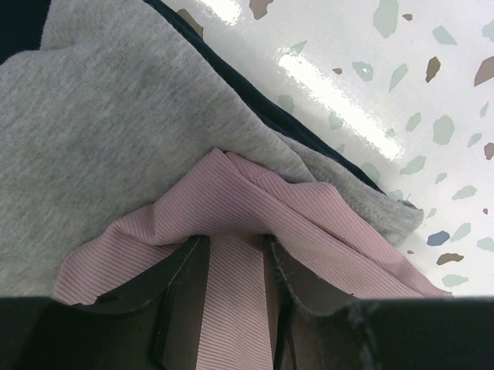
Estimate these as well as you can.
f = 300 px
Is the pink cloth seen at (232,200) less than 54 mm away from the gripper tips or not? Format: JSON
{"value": true}
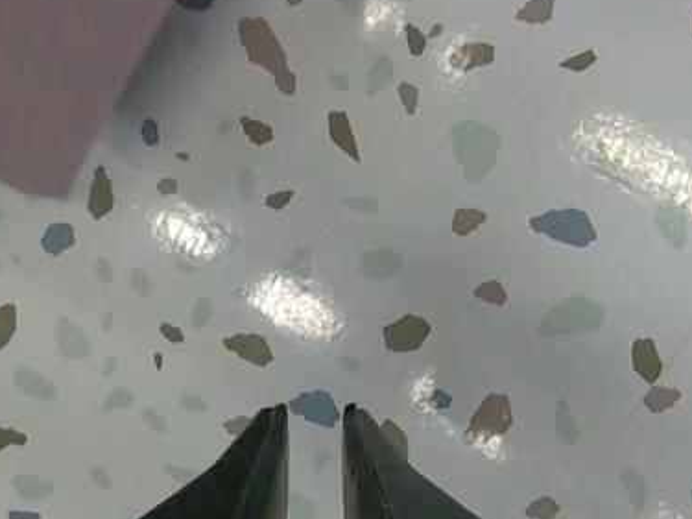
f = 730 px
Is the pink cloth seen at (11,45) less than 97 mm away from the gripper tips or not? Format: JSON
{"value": false}
